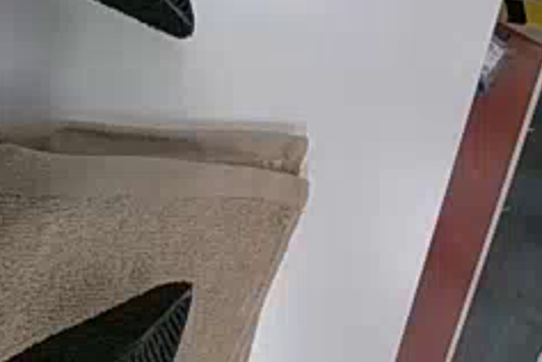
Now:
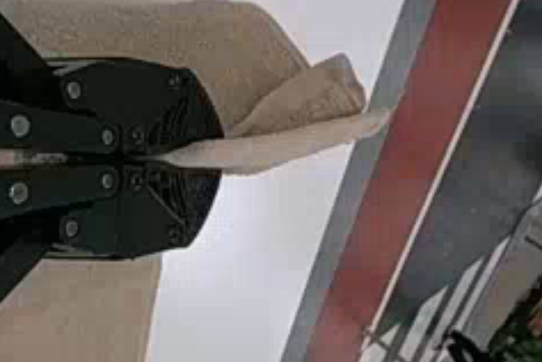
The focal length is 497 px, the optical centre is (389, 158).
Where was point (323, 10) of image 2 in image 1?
[384, 142]
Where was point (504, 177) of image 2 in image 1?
[540, 278]
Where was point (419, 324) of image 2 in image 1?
out of view
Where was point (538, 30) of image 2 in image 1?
out of view
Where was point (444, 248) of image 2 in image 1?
out of view
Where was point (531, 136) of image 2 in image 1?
out of view
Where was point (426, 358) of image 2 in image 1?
out of view
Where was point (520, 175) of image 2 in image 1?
out of view
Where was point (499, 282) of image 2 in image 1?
out of view
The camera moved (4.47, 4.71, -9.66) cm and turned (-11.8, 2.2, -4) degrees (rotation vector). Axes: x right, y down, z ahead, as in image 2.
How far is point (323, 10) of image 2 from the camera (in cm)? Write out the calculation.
In image 1: (384, 142)
Lens distortion: small
With the camera's turn undone = (384, 142) rotated by (11.8, -2.2, 4) degrees = (369, 36)
Parallax in x = 369 − 323 = 46 px
Pixels from centre = 369 − 389 = -20 px
Depth = (focal length × move right − pixels from centre × move ahead) ÷ parallax = (497 × 4.47 − (-20) × (-9.66)) ÷ 46 = (2221.59 − 193.2) ÷ 46 = 2028.39 ÷ 46 = 44.1 cm
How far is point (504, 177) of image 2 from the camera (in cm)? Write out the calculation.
In image 1: (540, 278)
Lens distortion: small
With the camera's turn undone = (540, 278) rotated by (11.8, -2.2, 4) degrees = (510, 182)
Parallax in x = 510 − 504 = 6 px, too small to triangulate
Depth ≈ 483.0 cm
